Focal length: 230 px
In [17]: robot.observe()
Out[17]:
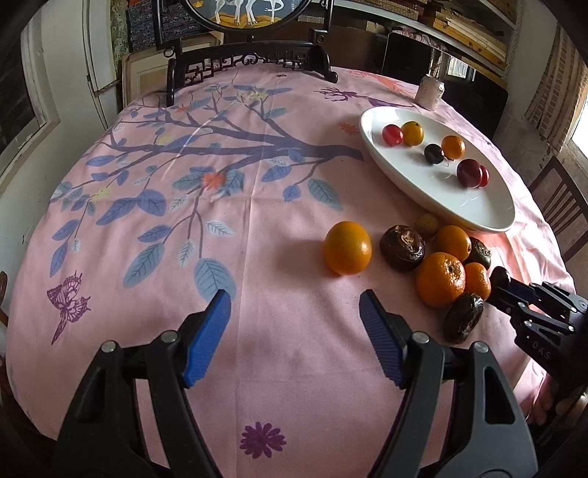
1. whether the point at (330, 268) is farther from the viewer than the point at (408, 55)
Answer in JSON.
{"result": false}
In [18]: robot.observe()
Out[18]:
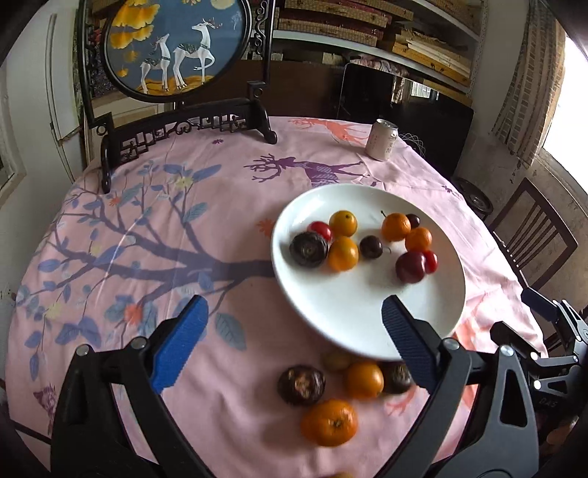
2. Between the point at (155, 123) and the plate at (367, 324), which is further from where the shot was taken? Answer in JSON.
{"result": "point at (155, 123)"}
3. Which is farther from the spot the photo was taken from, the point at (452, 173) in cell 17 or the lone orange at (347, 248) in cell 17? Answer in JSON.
{"result": "point at (452, 173) in cell 17"}
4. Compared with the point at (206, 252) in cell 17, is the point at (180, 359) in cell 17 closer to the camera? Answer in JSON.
{"result": true}
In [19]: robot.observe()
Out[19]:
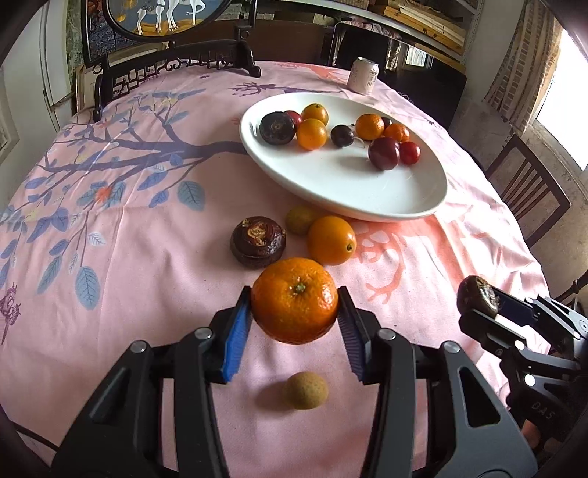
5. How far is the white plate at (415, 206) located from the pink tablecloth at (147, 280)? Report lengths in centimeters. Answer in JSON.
{"result_cm": 25.4}
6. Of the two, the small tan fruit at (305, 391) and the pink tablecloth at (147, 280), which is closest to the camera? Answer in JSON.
{"result": "small tan fruit"}
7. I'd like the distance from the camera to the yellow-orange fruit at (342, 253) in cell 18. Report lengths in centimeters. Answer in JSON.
{"result_cm": 23.3}
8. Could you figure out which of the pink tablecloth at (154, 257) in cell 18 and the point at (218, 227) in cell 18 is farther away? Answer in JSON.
{"result": "point at (218, 227) in cell 18"}
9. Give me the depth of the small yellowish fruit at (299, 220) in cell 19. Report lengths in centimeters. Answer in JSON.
{"result_cm": 17.1}
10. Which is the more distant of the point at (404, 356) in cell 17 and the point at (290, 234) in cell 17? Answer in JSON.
{"result": "point at (290, 234) in cell 17"}
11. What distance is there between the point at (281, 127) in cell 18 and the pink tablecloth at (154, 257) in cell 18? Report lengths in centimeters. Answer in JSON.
{"result_cm": 45.3}
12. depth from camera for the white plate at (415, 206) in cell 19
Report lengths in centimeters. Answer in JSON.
{"result_cm": 21.1}
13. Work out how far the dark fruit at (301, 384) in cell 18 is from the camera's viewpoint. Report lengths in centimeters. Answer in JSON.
{"result_cm": 15.4}
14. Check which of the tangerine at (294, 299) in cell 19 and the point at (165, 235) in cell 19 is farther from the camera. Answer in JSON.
{"result": "point at (165, 235) in cell 19"}
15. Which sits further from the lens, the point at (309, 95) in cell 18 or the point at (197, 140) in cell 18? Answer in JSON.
{"result": "point at (309, 95) in cell 18"}
